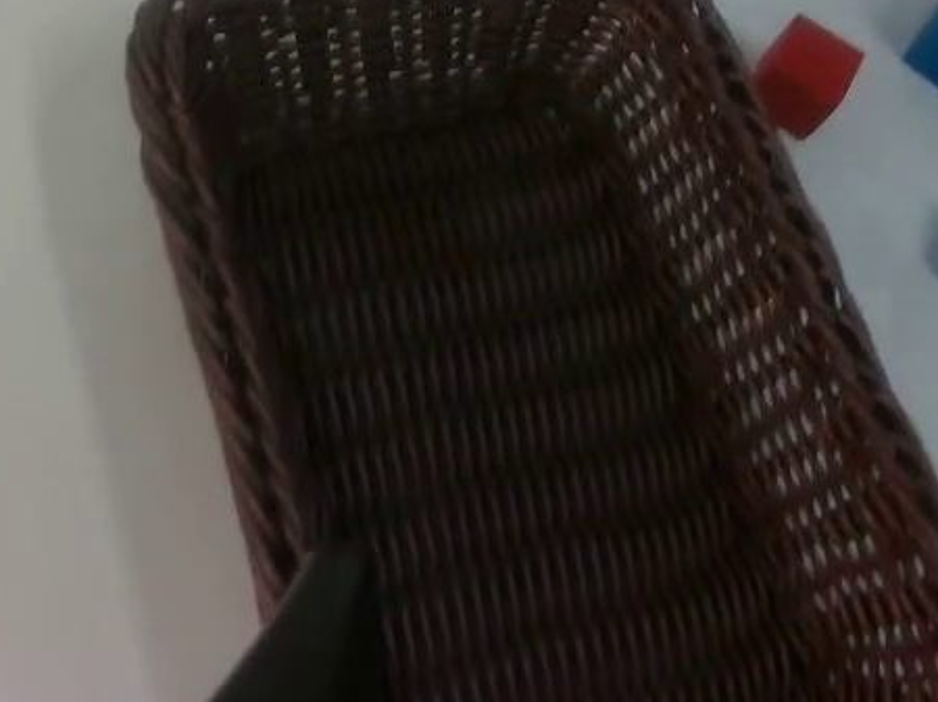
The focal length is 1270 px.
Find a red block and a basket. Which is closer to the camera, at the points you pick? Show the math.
Red block: pixel (809, 65), depth ≈ 47.3 cm
Basket: pixel (530, 336), depth ≈ 42.0 cm
Depths: 42.0 < 47.3
Answer: basket
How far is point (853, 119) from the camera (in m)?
0.506
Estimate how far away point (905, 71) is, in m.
0.523
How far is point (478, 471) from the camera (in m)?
0.397
